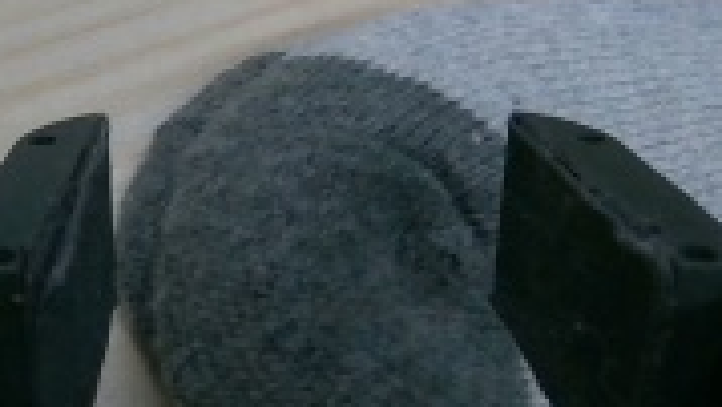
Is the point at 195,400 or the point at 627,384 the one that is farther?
the point at 195,400

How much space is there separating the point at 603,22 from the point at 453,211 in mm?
63

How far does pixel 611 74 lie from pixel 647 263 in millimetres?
92

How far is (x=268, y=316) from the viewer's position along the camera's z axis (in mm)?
120

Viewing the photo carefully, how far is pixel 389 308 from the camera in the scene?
0.402ft

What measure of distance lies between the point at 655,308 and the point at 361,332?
0.051 m

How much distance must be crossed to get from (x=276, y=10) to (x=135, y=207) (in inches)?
2.13

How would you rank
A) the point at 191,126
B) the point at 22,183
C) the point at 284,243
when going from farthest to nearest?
the point at 191,126, the point at 284,243, the point at 22,183

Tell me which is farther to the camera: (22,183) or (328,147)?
(328,147)

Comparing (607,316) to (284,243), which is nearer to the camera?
(607,316)

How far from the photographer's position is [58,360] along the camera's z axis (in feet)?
0.252

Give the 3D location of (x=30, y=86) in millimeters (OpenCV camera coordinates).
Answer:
(-56, -20, 141)

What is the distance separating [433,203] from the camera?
4.96 inches

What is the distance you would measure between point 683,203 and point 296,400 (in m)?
0.058

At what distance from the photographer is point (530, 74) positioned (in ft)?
0.499

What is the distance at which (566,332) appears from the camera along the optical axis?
9.1cm

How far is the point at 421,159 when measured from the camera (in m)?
0.129

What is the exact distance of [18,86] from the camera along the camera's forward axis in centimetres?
14.0

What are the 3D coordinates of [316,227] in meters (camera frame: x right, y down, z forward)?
(-0.007, 0.003, 0.124)

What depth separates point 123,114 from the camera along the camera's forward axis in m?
0.146

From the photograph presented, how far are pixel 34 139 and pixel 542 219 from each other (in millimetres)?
54

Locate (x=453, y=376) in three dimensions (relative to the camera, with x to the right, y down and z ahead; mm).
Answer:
(11, 22, 116)

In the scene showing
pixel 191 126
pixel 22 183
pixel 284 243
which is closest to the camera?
pixel 22 183
